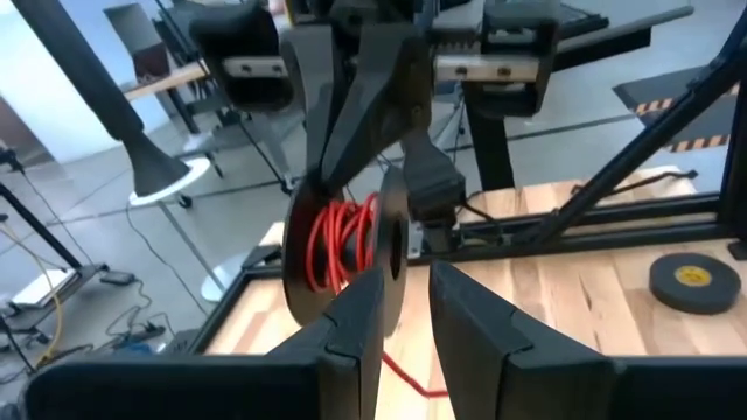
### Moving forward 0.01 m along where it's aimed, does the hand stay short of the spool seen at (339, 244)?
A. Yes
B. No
A

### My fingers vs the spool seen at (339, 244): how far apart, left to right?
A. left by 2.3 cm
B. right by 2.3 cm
A

